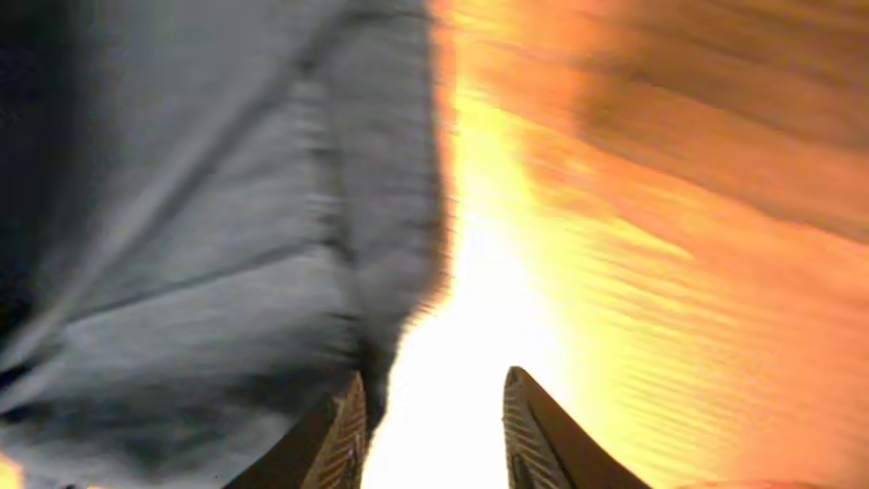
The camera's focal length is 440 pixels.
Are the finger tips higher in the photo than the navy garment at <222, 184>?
No
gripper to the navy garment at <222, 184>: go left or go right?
Left
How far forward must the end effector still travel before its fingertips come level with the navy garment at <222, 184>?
About 10.8 centimeters
